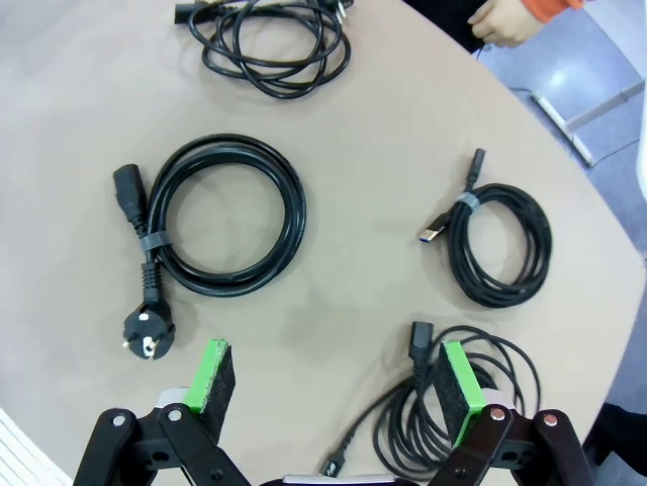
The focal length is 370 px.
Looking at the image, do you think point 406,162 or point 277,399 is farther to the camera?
point 406,162

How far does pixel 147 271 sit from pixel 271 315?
0.101 meters

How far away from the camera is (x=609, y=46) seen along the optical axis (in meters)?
1.889

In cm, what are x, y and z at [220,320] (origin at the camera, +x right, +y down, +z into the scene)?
(-8.0, 5.2, 27.0)

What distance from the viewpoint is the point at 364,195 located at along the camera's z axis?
0.306m

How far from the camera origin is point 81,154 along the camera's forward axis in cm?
26.1

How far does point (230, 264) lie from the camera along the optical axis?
277mm

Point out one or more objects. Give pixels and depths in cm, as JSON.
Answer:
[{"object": "small square connector", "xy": [422, 341], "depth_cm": 28.6}, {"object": "flat metal plug", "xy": [429, 235], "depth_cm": 30.5}, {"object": "round plug", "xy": [291, 217], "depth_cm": 28.0}]

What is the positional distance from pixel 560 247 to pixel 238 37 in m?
0.391

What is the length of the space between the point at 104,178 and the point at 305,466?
29.3 cm

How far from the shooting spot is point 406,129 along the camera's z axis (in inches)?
12.75

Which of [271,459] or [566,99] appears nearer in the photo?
[271,459]

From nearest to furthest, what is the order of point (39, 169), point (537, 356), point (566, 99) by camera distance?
point (39, 169) → point (537, 356) → point (566, 99)

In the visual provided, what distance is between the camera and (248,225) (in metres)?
0.284

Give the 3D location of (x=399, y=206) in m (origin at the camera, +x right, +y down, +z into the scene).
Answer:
(0.065, -0.040, 0.312)

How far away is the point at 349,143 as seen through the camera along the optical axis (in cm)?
31.0

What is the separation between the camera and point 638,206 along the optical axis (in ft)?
5.424
